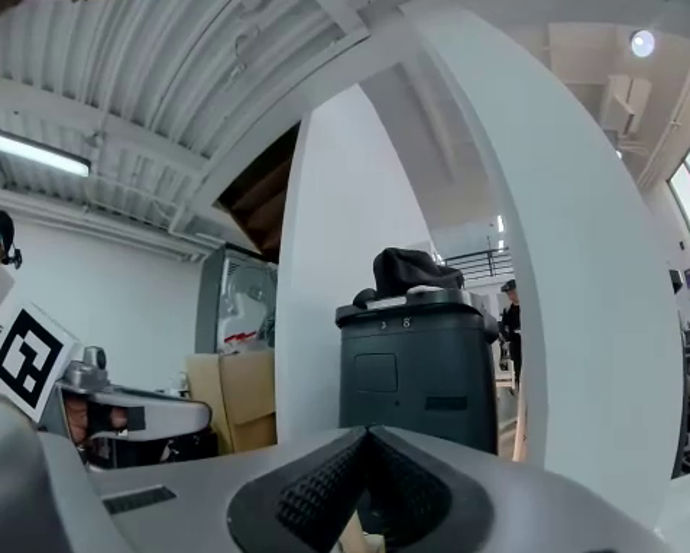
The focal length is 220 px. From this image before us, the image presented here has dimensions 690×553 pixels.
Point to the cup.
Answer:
[355, 539]

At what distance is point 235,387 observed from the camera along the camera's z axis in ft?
2.322

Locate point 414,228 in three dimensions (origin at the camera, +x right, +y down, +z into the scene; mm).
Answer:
(818, -598, 2565)

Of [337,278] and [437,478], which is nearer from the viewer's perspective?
[437,478]

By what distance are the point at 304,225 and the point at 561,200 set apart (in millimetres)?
941

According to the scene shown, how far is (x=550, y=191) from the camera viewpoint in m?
0.234

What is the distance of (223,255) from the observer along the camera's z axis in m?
1.603

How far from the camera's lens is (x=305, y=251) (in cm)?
99.4

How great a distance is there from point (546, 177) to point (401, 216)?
6.836ft

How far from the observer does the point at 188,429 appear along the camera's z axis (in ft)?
0.475

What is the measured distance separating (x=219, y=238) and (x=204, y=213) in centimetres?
56.6

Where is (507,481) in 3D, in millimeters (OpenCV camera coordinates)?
(49, 61, 38)

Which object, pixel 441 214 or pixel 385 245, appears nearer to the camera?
pixel 385 245

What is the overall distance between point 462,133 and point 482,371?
509.5 cm

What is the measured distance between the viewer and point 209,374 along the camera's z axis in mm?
752

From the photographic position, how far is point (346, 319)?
737mm

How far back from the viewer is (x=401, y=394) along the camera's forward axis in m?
0.570

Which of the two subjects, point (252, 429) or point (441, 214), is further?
point (441, 214)
